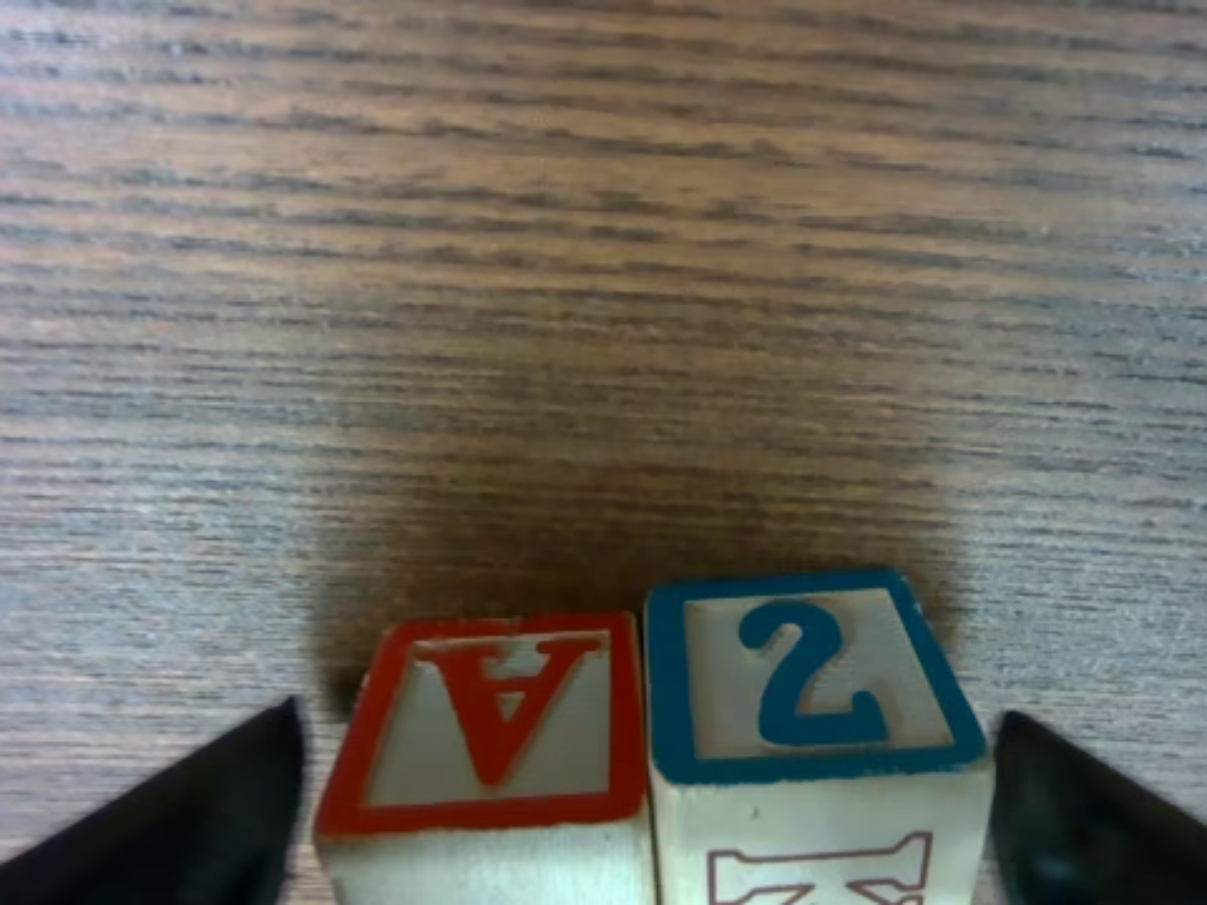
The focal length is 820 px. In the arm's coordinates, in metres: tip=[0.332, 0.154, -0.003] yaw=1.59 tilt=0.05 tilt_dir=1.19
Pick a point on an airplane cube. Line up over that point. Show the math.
Airplane cube: at (818, 752)
Spot straight below the gripper: (641, 698)
Gap right in the picture ~ 0.014 m
Gap up in the picture ~ 0.017 m, ignoring height (the point only appears below the landing spot because of the viewpoint)
Picture right, in the arm's axes = (cos(yaw), sin(yaw)) = (cos(1.59), sin(1.59)) = (-0.019, 1.000)
Picture up, in the arm's axes = (-sin(yaw), cos(yaw)) = (-1.000, -0.019)
Move = gap right * picture right + gap up * picture up = 0.014 * (-0.019, 1.000) + 0.017 * (-1.000, -0.019) = (-0.017, 0.014) m
Goal = tip + move = (0.332, 0.154) + (-0.017, 0.014) = (0.315, 0.168) m
Distance to move = sqrt((-0.017)**2 + 0.014**2) = 0.022 m
Lined up before moving (within 0.02 m)? 0.022 >= 0.02, so no
